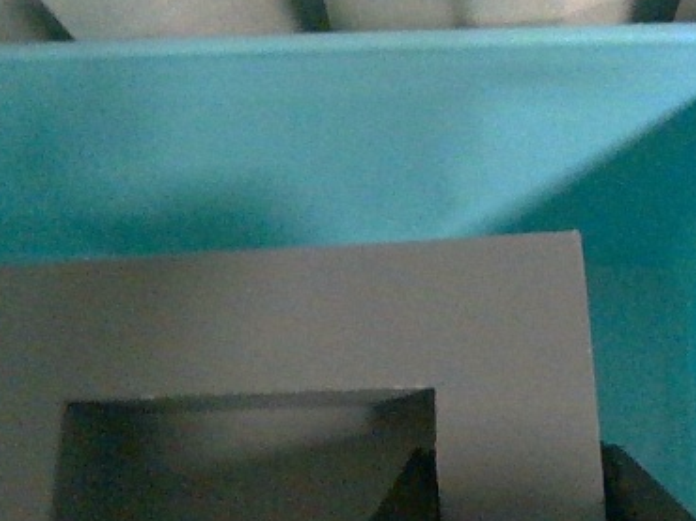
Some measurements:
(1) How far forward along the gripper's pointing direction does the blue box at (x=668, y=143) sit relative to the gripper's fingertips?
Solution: About 104mm.
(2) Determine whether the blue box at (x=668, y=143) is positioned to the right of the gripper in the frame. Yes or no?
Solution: Yes.
